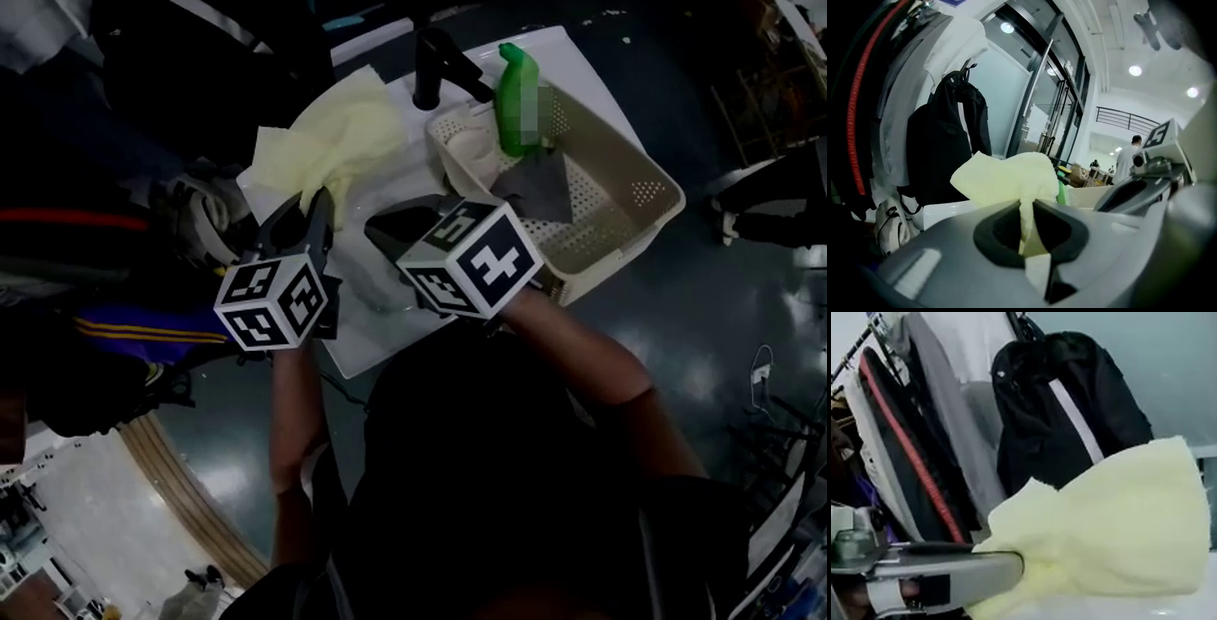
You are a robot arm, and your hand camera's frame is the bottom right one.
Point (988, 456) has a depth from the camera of 0.52 meters.
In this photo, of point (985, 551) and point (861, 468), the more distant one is point (861, 468).
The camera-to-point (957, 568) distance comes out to 0.12 meters.
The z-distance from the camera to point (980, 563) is 0.13 meters.
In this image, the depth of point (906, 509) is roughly 0.60 meters.
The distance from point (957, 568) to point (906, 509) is 0.57 meters.
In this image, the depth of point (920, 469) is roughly 0.56 meters.
